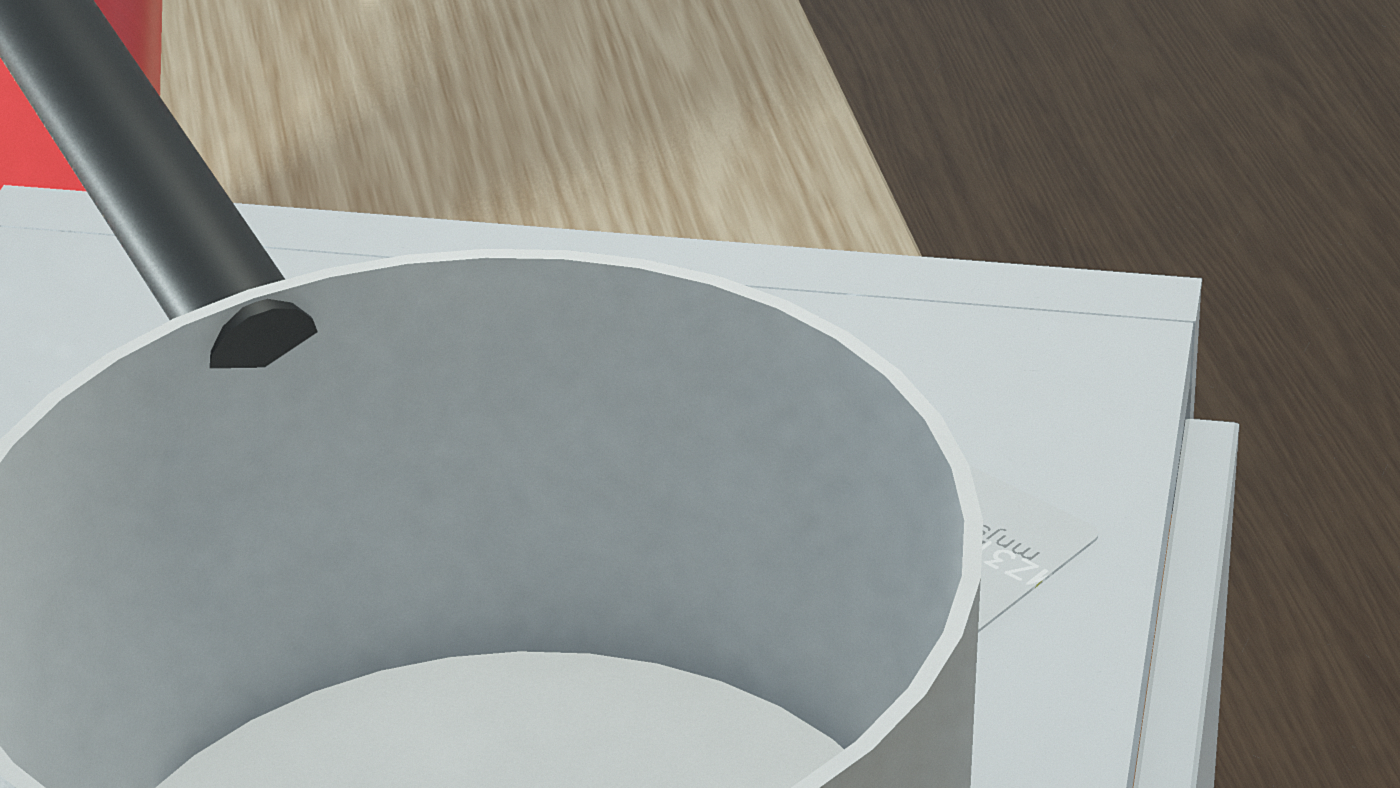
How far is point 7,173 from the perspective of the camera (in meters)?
1.223

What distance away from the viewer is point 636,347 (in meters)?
0.605

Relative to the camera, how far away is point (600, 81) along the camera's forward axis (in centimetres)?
152.1

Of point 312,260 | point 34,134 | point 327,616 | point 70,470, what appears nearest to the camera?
point 70,470

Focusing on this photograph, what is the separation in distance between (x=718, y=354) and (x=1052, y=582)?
0.355ft

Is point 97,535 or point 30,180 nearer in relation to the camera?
point 97,535

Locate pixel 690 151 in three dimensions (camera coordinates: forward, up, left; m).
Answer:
(1.467, 0.108, 0.004)

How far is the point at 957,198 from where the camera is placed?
263.2 centimetres

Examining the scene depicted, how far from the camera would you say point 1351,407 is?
7.811ft

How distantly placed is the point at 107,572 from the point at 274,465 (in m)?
0.039

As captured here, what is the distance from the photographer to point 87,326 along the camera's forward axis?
0.758 m

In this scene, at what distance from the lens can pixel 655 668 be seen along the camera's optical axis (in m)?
0.644

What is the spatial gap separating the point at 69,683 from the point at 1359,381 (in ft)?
6.280

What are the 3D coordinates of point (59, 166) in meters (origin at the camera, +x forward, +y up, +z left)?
(1.224, 0.084, 0.238)

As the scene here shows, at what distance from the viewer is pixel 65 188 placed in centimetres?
122.9

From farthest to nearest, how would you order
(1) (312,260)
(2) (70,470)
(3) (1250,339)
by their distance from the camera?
(3) (1250,339) → (1) (312,260) → (2) (70,470)

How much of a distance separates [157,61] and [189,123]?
256mm

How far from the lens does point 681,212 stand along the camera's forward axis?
1.426 m

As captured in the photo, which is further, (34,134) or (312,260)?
(34,134)

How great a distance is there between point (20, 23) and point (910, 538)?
0.211 metres

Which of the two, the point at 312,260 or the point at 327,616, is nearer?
the point at 327,616

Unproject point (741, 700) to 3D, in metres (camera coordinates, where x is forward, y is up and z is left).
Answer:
(0.636, -0.059, -0.008)

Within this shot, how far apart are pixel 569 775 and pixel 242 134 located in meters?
0.913
